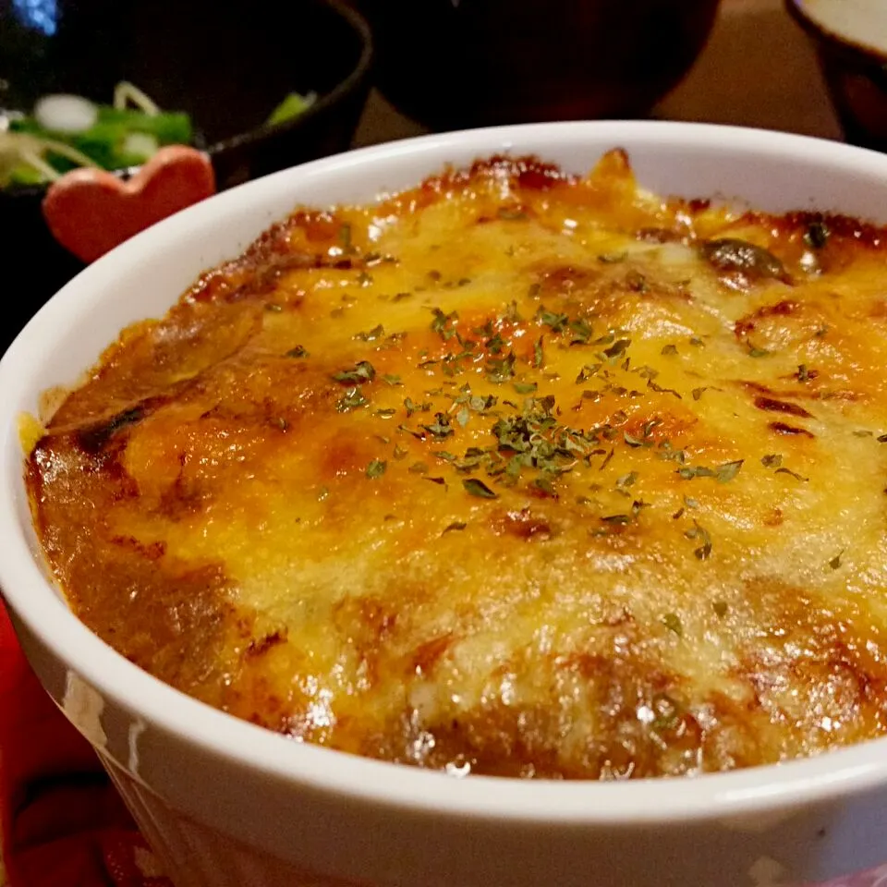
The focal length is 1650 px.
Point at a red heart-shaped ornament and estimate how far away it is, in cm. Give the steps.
Position in the image: (121, 202)
Endpoints: (49, 228), (212, 167)
Size in pixels = √((212 − 49)² + (228 − 167)²) = 174 px
Actual size ≈ 2.7 cm
Distance from the camera = focal length × actual size / size in pixels = 1650 × 2.7 / 174 = 25.6 cm
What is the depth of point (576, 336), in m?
0.23
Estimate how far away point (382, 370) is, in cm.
22.2
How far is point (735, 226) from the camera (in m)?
0.26
